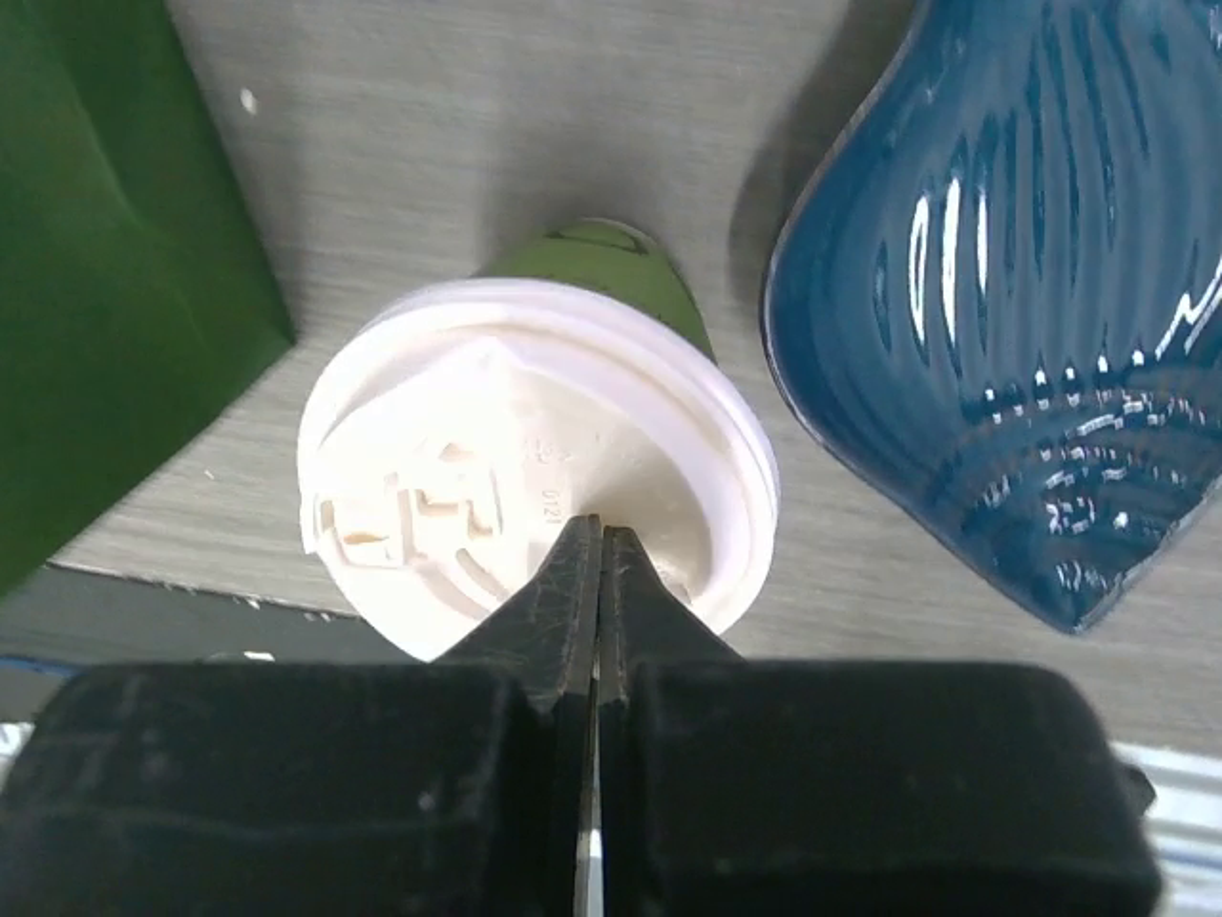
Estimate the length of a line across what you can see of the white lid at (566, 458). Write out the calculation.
Physical size ≈ 8.8 cm
Edges: (300, 483), (764, 440)
Apparent size = √((764 - 300)² + (483 - 440)²) = 466 px
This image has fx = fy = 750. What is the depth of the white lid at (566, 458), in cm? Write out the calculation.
Distance from the camera = focal length × physical size / apparent size = 750 × 8.8 / 466 = 14.2 cm
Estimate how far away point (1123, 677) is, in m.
0.288
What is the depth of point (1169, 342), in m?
0.209
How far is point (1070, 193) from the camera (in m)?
0.200
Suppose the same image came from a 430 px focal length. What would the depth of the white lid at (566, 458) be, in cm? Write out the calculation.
Distance from the camera = focal length × physical size / apparent size = 430 × 8.8 / 466 = 8.1 cm
